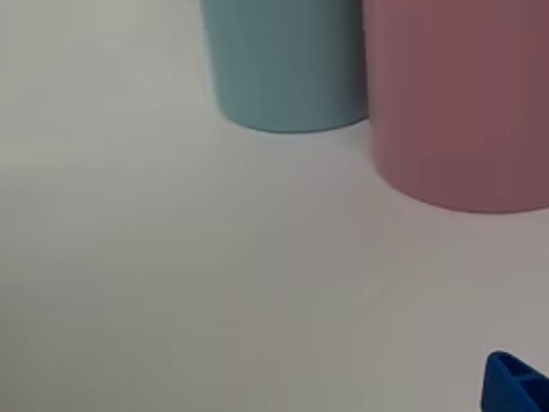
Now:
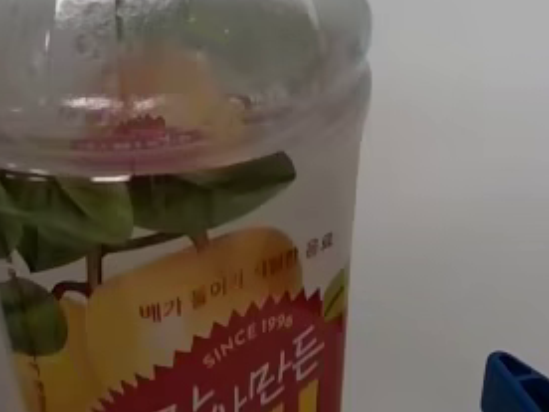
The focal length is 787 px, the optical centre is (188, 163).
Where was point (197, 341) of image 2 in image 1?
out of view
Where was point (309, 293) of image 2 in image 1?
out of view
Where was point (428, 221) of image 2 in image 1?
[59, 254]
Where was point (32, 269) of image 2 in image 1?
out of view
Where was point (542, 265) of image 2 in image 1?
[124, 260]
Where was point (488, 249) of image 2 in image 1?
[94, 260]
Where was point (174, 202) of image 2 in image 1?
out of view
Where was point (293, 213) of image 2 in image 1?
out of view
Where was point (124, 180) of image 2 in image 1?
out of view
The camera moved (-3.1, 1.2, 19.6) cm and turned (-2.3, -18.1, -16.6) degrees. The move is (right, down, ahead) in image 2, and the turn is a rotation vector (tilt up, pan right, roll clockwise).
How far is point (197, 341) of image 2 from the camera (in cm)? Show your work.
Same point in image 1: out of view, so can't triangulate
Depth ~ 10.7 cm
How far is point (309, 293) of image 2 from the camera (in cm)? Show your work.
Same point in image 1: out of view, so can't triangulate
Depth ~ 11.5 cm
